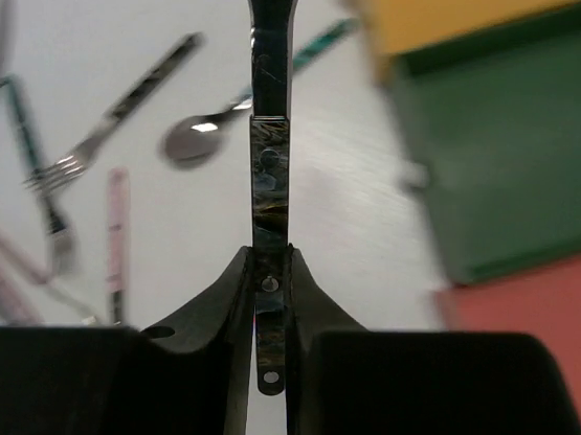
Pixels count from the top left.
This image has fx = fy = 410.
The spot at pixel [118, 249] appears at a camera distance of 38.6cm.
The z-distance from the camera to the spot at pixel [135, 253] is 38.4cm.
Of the spot at pixel [270, 155] and the spot at pixel [385, 185], the one sitting further away is the spot at pixel [385, 185].
The distance between the lens and the spot at pixel [311, 245] is 37.0cm.
In the real scene, the spot at pixel [565, 276] and the spot at pixel [311, 245] are separated by 21.8cm, point to point.
